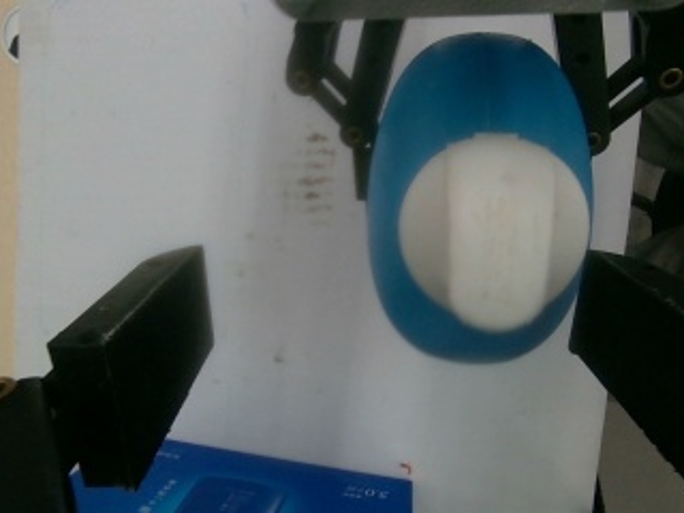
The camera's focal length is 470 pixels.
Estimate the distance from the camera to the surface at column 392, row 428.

0.370 m

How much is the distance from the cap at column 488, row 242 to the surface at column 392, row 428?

0.328 m

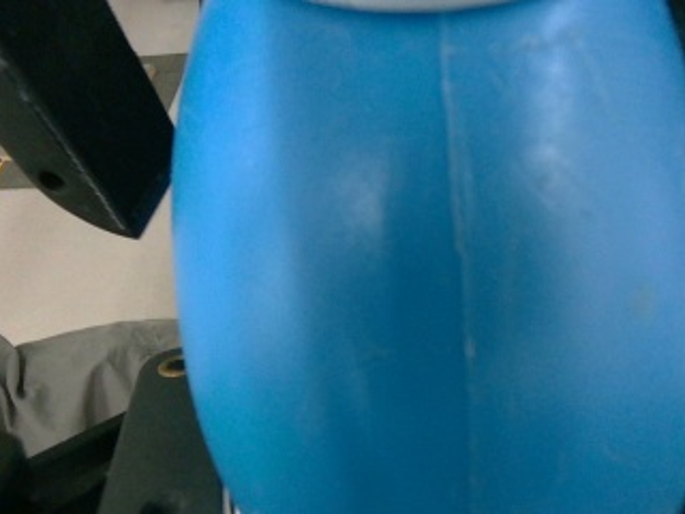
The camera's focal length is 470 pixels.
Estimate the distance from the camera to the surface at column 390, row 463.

0.056 m

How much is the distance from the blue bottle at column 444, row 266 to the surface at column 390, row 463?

0.025 m

